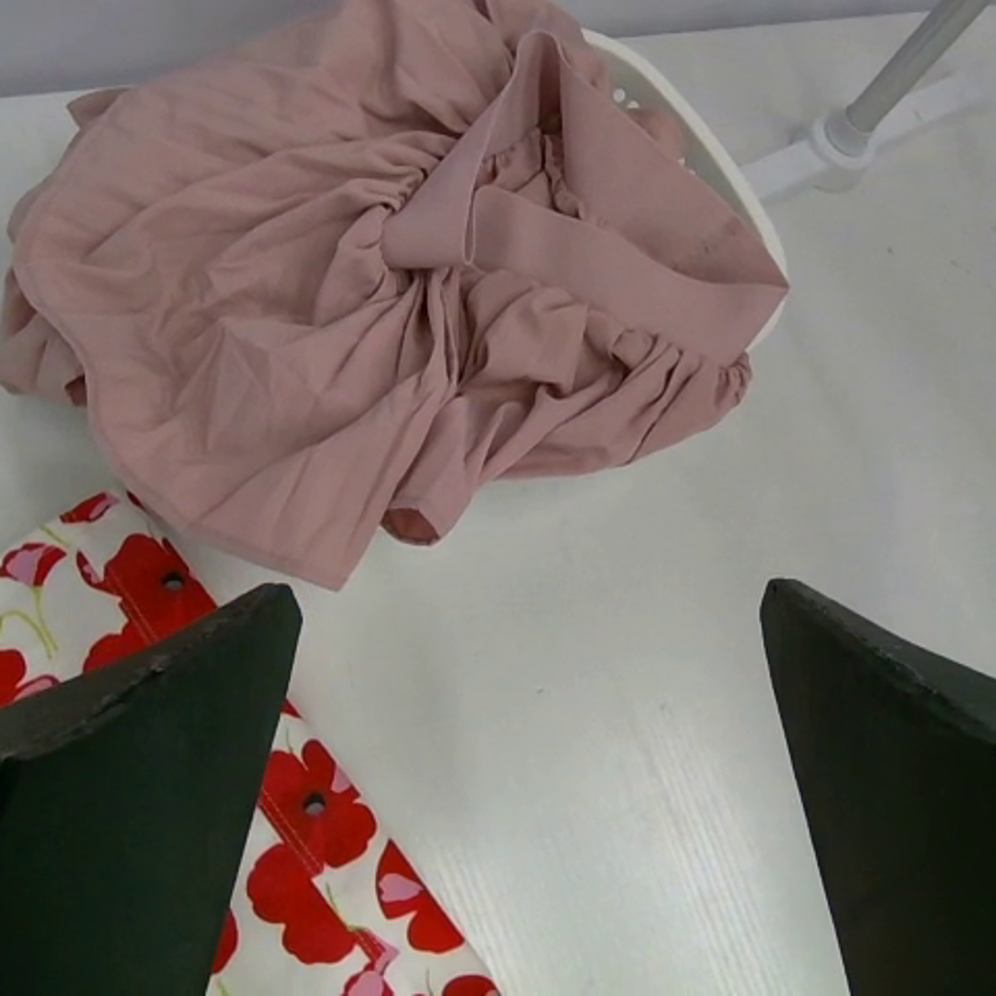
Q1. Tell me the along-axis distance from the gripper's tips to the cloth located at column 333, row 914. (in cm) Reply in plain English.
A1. About 0.5 centimeters, forward only.

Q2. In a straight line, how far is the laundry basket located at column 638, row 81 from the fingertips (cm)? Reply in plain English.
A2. approx 43.7 centimeters

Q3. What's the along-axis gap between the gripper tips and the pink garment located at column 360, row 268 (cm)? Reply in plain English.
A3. Something like 22.7 centimeters.

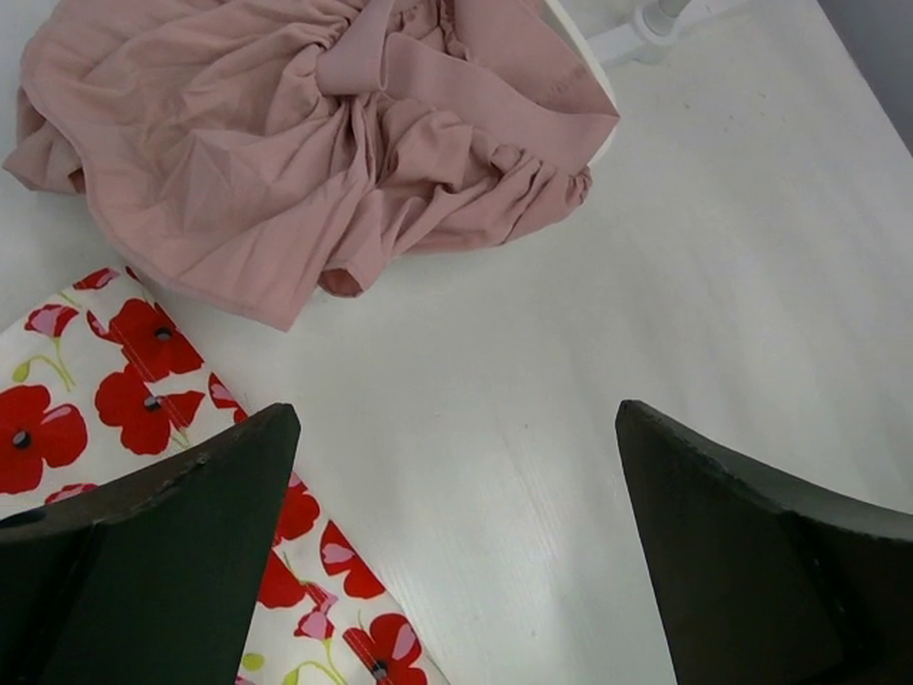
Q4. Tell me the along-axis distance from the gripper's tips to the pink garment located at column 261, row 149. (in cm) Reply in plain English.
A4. About 19.3 centimeters, forward only.

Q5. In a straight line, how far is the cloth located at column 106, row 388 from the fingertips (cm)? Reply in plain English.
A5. approx 28.7 centimeters

